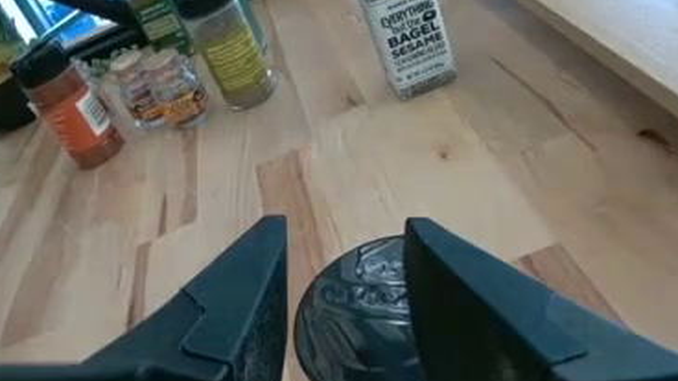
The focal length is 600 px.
Sliding the camera sideways to get the dark-lidded jar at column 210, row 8 out of the shot quickest, which way should it move, left or right? -> right
Gripper's leading side when heading for the dark-lidded jar, camera view: right or left? -> left
